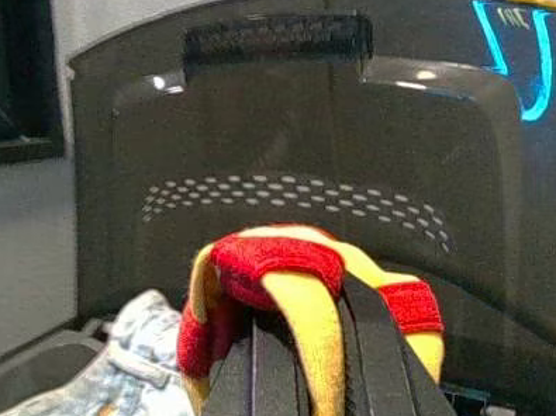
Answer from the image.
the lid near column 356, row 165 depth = 0.42 m
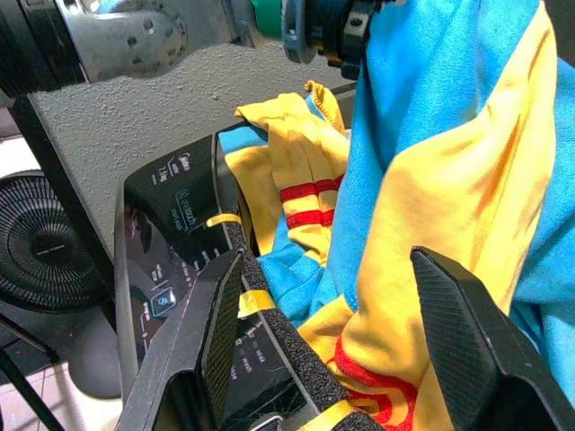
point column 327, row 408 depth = 0.16 m
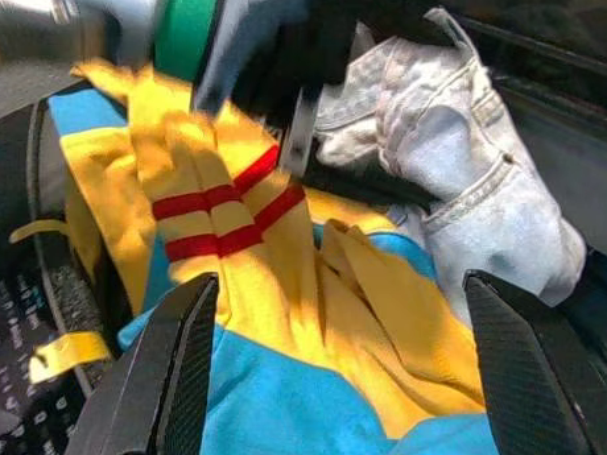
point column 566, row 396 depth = 0.07 m
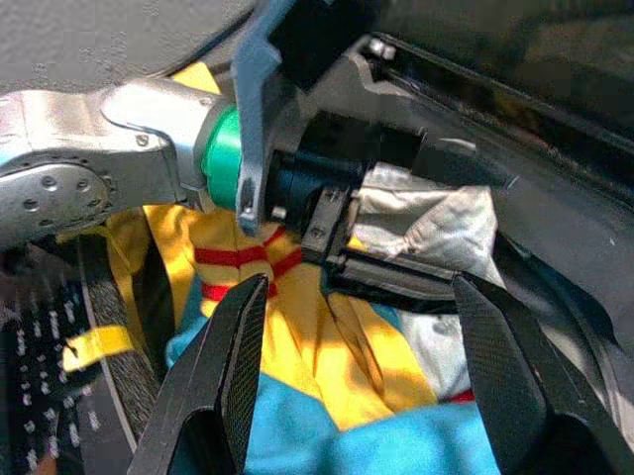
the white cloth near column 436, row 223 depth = 0.21 m
